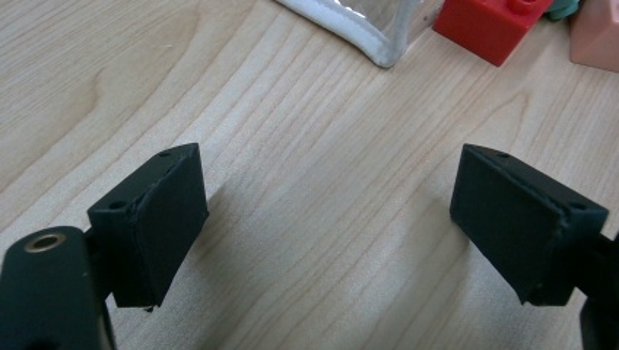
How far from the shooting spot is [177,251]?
7.7 centimetres

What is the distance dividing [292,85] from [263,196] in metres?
0.05

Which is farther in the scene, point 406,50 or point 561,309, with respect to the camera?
point 406,50

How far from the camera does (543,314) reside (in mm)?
91

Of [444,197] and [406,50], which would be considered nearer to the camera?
[444,197]

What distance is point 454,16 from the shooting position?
0.12 meters

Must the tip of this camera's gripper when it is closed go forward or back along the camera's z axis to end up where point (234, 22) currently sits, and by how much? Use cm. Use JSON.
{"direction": "forward", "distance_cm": 2.6}

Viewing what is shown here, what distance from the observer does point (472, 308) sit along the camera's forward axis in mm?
92

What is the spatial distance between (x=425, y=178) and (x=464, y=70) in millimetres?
52

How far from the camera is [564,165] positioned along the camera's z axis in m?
0.11

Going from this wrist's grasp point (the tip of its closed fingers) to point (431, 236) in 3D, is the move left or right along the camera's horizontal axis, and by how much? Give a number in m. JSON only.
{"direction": "right", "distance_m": 0.034}

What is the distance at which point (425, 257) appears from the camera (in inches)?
3.82

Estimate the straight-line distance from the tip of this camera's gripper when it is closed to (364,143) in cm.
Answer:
1.7

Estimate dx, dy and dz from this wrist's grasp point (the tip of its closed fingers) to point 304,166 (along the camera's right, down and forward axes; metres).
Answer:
(-0.006, 0.002, 0.000)

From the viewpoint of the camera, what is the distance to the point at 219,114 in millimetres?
115

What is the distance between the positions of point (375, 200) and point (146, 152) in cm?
8.0

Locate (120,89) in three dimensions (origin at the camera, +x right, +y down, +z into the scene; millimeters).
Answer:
(-71, -32, 119)

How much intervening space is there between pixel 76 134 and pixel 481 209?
13.1 centimetres

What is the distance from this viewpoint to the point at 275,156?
0.11 m

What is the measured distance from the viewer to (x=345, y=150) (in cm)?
11.1

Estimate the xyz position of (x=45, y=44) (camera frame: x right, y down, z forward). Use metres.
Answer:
(-0.106, -0.053, 0.127)

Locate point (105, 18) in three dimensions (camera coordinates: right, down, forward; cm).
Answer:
(-8.6, -6.7, 13.3)

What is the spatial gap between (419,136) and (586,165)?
2.30 inches

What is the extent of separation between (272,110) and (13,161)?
0.09m
